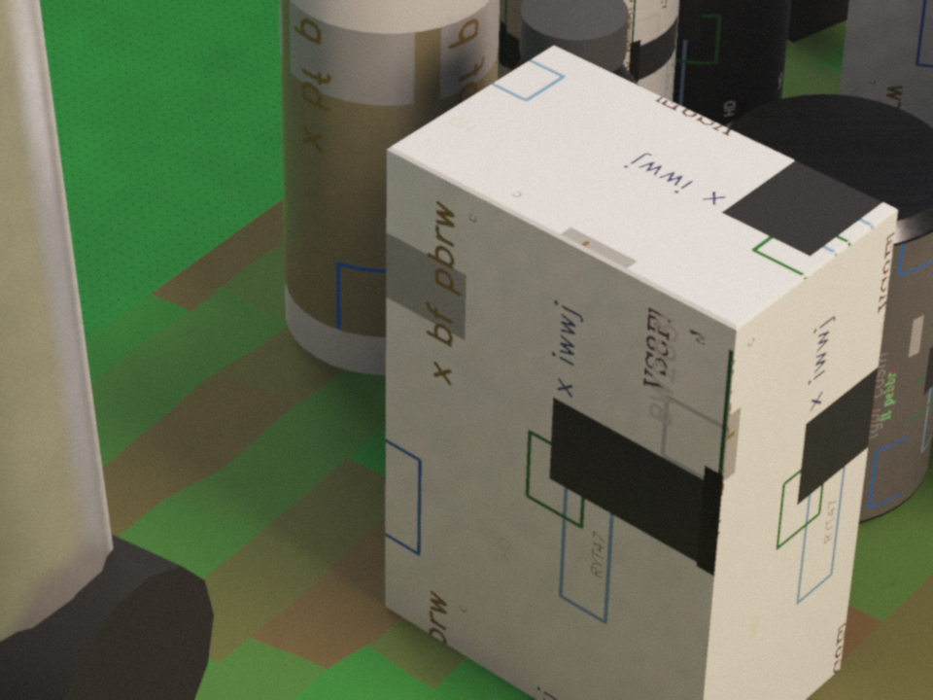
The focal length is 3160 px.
Operator: I'd like the distance from the camera to the box seen at x=625, y=393. Answer in mm. Answer in a sentence.
Robot: The distance from the camera to the box seen at x=625, y=393 is 787 millimeters.
Operator: What distance separates the point at x=53, y=485 from the camera, in mm? Tell me briefly.
Robot: The scene depth at the point at x=53, y=485 is 696 millimeters.
Operator: In this picture, how far from the camera is the point at x=389, y=122, in mm? Answer in a sentence.
Robot: Relative to the camera, the point at x=389, y=122 sits at a depth of 929 millimeters.
Operator: In terms of depth, which comes first from the camera: the point at x=273, y=175 or the point at x=337, y=656? Answer in a sentence.
Robot: In this photo, of the point at x=273, y=175 and the point at x=337, y=656, the one closer to the camera is the point at x=337, y=656.
Operator: Give the depth of the point at x=425, y=40 relative to the camera. Answer in mm. Answer in a sentence.
Robot: Looking through the camera, the point at x=425, y=40 is about 913 millimeters away.
